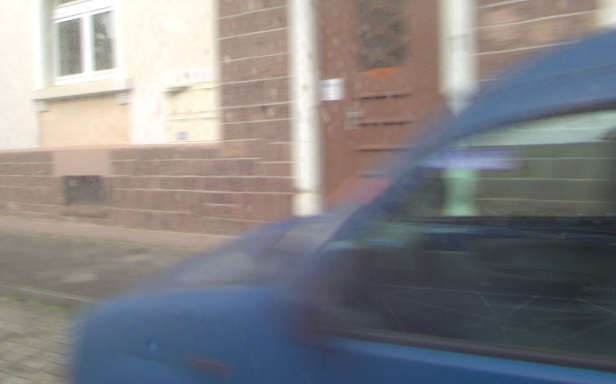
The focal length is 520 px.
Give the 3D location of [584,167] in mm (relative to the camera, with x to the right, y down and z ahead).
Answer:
(581, -55, 1218)

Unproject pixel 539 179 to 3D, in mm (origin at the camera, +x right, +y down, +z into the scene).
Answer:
(518, -33, 1286)

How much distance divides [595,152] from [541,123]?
12 centimetres

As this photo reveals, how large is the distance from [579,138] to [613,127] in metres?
0.10

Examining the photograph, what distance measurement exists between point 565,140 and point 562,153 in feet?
0.17

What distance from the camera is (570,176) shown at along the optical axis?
1236mm

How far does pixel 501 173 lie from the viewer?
1.27m

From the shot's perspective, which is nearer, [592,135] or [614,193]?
[592,135]

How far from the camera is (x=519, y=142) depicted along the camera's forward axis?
4.13 ft

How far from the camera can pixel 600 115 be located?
1203mm

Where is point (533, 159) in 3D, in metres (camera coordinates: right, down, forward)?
(0.50, -0.08, 1.27)

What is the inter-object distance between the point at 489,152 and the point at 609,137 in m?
0.35

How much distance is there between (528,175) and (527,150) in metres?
0.05

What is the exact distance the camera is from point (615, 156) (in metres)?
1.30

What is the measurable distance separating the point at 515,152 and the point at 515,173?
0.05 metres

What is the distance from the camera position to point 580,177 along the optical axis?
1234 millimetres

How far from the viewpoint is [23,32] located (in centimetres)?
713

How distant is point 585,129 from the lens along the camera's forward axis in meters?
1.25

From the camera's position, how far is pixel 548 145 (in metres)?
1.28
